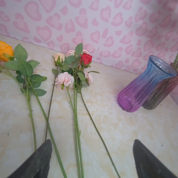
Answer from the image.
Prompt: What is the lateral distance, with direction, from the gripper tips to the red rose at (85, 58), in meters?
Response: Left by 0.018 m.

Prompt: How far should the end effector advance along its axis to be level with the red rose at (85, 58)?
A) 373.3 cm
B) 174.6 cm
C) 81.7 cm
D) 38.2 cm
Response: D)

